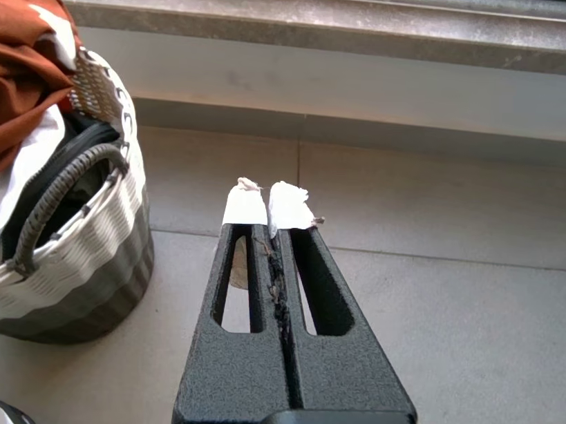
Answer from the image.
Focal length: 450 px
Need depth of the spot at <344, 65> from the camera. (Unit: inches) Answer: 30.6 in
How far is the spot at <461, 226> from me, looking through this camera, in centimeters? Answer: 85.3 cm
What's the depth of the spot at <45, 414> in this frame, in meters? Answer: 0.629 m
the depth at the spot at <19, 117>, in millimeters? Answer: 397 mm
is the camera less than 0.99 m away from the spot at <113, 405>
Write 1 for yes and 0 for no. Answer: 1
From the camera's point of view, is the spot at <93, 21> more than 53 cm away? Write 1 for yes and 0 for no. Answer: 1
